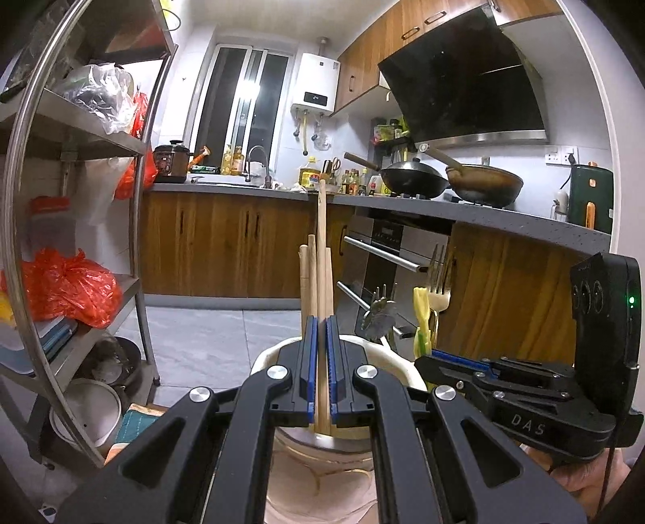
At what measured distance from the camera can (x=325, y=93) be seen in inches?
67.88

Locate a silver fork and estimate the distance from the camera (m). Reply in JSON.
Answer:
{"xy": [379, 312], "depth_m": 0.142}

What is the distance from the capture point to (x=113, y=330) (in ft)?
3.214

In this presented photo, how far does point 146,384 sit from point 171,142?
147.3 centimetres

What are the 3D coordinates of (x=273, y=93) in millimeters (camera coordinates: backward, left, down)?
(-1867, 428, -1572)

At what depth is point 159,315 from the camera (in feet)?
4.221

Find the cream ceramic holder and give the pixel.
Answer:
(270, 359)

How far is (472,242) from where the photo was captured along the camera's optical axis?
0.515m

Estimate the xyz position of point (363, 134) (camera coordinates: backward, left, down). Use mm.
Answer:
(-1830, -357, -1068)

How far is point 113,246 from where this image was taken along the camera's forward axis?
3.245ft

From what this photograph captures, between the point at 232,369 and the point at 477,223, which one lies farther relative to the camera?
the point at 232,369

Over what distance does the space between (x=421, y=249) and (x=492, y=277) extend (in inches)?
10.26

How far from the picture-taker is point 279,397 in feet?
0.237

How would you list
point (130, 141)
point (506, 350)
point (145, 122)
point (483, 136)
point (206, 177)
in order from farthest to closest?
point (206, 177) → point (483, 136) → point (145, 122) → point (130, 141) → point (506, 350)

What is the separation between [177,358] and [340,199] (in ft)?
3.643

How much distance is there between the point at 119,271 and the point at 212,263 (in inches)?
23.74

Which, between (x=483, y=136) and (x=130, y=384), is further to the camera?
(x=483, y=136)

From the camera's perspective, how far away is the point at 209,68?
157.0 cm

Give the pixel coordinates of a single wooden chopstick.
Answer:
(321,250)

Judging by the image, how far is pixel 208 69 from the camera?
156.9 cm

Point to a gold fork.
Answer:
(437, 290)
